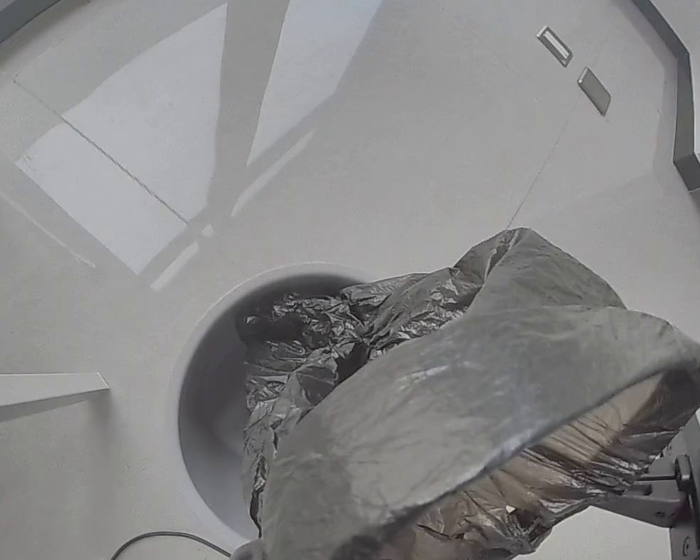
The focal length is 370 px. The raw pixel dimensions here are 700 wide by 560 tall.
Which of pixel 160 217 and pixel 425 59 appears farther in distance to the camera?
pixel 425 59

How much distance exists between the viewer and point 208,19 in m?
0.56

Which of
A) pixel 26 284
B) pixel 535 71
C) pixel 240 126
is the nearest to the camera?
pixel 26 284

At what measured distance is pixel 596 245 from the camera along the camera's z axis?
806 millimetres

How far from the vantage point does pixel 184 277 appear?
18.10 inches

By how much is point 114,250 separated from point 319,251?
286 mm

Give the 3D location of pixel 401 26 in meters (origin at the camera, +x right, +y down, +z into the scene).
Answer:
(0.127, -0.529, 0.729)

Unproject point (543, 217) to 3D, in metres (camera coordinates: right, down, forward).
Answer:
(0.395, -0.135, 0.746)

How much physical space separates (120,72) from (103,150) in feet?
0.49

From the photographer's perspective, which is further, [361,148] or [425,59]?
[425,59]

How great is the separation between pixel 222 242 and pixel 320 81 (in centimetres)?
33.9

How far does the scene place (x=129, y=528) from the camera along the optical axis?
1.158 feet

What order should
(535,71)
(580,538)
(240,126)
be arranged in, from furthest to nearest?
(535,71)
(580,538)
(240,126)

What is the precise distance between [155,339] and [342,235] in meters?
0.30

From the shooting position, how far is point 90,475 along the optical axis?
1.151ft

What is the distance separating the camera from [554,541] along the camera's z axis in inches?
24.07

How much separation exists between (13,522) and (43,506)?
59 millimetres

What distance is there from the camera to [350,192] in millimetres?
583

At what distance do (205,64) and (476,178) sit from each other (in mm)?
503

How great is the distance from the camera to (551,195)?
774 millimetres

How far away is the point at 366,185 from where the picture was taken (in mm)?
597

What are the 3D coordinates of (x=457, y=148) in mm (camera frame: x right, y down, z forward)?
(202, -246, 693)

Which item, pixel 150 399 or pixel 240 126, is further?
pixel 240 126
